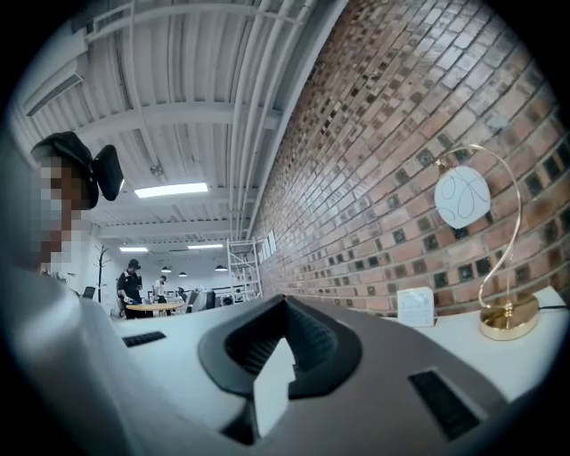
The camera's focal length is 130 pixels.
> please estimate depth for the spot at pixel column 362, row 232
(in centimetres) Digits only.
55.1
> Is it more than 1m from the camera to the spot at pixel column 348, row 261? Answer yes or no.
No
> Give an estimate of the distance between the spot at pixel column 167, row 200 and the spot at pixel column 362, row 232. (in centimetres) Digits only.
331.5
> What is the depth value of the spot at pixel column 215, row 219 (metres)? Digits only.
3.848
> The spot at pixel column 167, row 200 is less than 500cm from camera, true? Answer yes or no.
Yes
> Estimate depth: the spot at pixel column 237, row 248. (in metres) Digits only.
3.222
